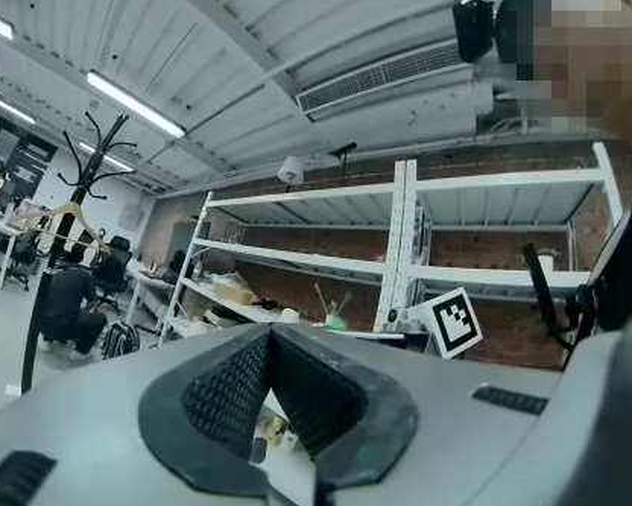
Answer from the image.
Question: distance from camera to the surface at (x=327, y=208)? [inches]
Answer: Looks like 66.7 in.

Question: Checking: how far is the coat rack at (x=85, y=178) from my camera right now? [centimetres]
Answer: Roughly 60.7 cm from the viewpoint.

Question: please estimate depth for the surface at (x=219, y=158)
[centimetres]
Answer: About 320.1 cm from the camera.

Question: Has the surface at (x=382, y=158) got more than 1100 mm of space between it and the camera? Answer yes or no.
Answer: yes

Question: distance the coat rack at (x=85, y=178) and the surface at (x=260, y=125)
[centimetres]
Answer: Looks like 207.8 cm.

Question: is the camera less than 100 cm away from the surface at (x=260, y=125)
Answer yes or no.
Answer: no

